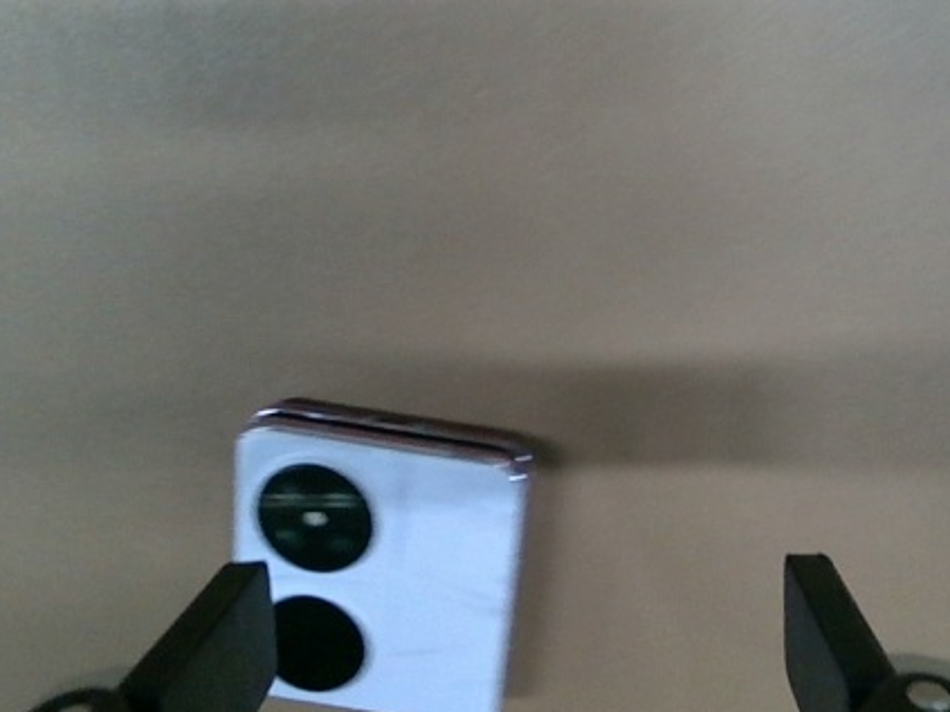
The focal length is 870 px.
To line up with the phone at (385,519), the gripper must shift left.
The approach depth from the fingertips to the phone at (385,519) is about 5.4 centimetres.
